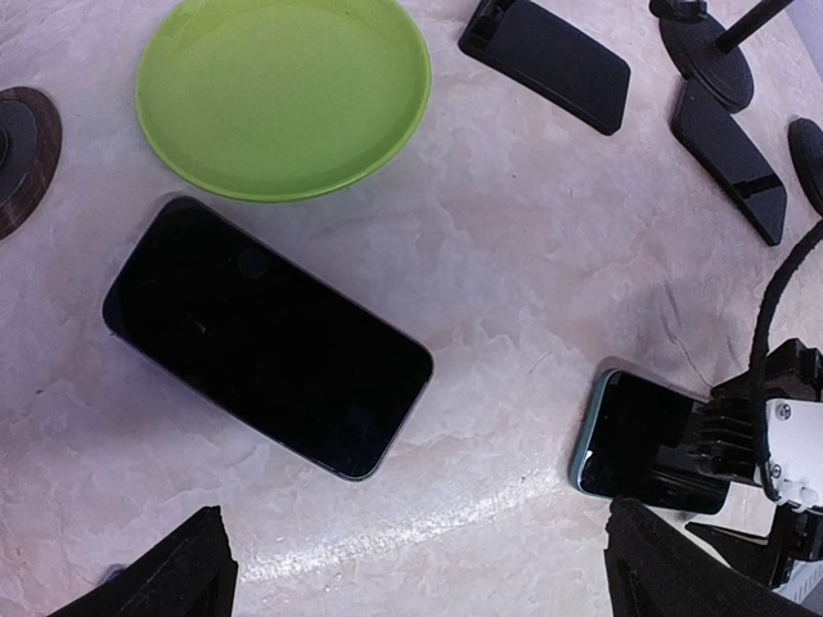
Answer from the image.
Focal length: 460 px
After a pan to centre the dark round coaster at (35,127) that stops halfway, on which side of centre does the dark round coaster at (35,127) remain, right or left?
(A) right (B) left

B

Suppose the arm on whichever side of the frame is closer handles the dark round coaster at (35,127). Is that the left-side arm?
(A) no (B) yes

B

Starting from the middle of the photo, should the arm slide right or left to touch the phone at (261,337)?
(A) right (B) left

B

